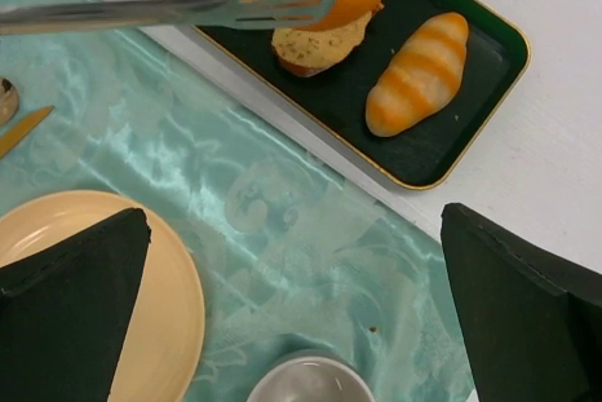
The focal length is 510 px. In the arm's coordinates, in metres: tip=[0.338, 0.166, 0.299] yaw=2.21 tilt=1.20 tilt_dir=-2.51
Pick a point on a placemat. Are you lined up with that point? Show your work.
Placemat: pixel (306, 264)
Where the gripper would land, going straight down: (293, 284)
Error right in the picture ≈ 0.010 m
Error up in the picture ≈ 0.016 m
Picture right, in the arm's axes = (cos(yaw), sin(yaw)) = (cos(2.21), sin(2.21)) = (-0.597, 0.803)
Picture up, in the arm's axes = (-sin(yaw), cos(yaw)) = (-0.803, -0.597)
Move = error right × picture right + error up × picture up = 0.010 × (-0.597, 0.803) + 0.016 × (-0.803, -0.597) = (-0.019, -0.002) m
New position = tip + move = (0.338, 0.166) + (-0.019, -0.002) = (0.319, 0.164) m
Length of the move = √((-0.019)² + (-0.002)²) = 0.019 m
Lined up (within 0.02 m)? 0.019 < 0.02, so yes
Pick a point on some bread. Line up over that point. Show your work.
Bread: pixel (419, 83)
Where the gripper would land, going straight down: (293, 284)
Error right in the picture ≈ 0.101 m
Error up in the picture ≈ 0.156 m
Picture right, in the arm's axes = (cos(yaw), sin(yaw)) = (cos(2.21), sin(2.21)) = (-0.597, 0.803)
Picture up, in the arm's axes = (-sin(yaw), cos(yaw)) = (-0.803, -0.597)
Move = error right × picture right + error up × picture up = 0.101 × (-0.597, 0.803) + 0.156 × (-0.803, -0.597) = (-0.186, -0.012) m
New position = tip + move = (0.338, 0.166) + (-0.186, -0.012) = (0.152, 0.154) m
Length of the move = √((-0.186)² + (-0.012)²) = 0.186 m
Already lined up (within 0.02 m)? 0.186 ≥ 0.02, so no
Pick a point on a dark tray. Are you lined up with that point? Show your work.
Dark tray: pixel (419, 157)
Where the gripper would land, going straight down: (293, 284)
Error right in the picture ≈ 0.106 m
Error up in the picture ≈ 0.106 m
Picture right, in the arm's axes = (cos(yaw), sin(yaw)) = (cos(2.21), sin(2.21)) = (-0.597, 0.803)
Picture up, in the arm's axes = (-sin(yaw), cos(yaw)) = (-0.803, -0.597)
Move = error right × picture right + error up × picture up = 0.106 × (-0.597, 0.803) + 0.106 × (-0.803, -0.597) = (-0.148, 0.022) m
New position = tip + move = (0.338, 0.166) + (-0.148, 0.022) = (0.190, 0.188) m
Length of the move = √((-0.148)² + 0.022²) = 0.150 m
Lined up (within 0.02 m)? 0.150 ≥ 0.02, so no
